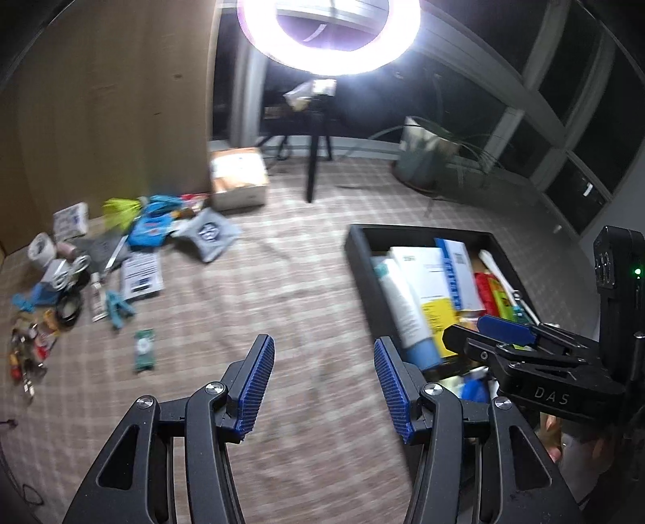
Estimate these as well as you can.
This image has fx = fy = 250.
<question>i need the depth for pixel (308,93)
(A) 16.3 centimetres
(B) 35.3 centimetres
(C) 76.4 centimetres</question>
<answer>B</answer>
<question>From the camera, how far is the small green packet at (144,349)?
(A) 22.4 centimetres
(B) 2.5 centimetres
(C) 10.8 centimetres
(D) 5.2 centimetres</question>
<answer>A</answer>
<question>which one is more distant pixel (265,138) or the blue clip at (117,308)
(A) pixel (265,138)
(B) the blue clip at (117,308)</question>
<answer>A</answer>
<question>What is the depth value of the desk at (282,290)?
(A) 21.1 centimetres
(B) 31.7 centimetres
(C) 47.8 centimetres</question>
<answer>B</answer>
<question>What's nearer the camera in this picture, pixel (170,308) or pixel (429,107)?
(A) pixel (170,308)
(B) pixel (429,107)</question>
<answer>A</answer>
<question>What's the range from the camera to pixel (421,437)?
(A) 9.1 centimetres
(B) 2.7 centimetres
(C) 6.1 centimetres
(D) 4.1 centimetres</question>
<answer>C</answer>
